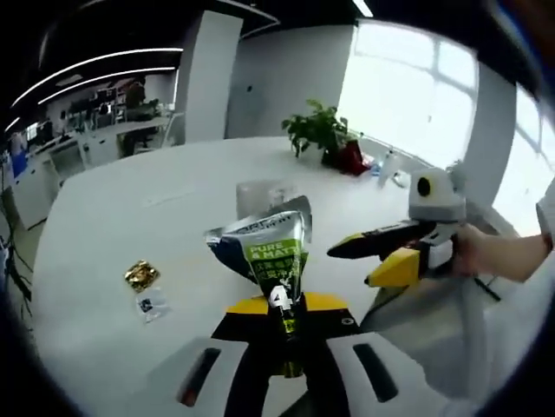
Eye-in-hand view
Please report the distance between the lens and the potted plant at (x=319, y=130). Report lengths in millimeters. 877 millimeters
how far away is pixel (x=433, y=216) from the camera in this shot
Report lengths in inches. 6.5 inches
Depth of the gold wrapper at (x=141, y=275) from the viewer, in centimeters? 26.3 centimeters
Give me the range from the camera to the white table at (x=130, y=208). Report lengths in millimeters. 412 millimeters
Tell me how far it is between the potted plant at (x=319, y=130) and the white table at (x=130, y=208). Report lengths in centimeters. 89.2 centimeters
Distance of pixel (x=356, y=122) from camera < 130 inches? Yes
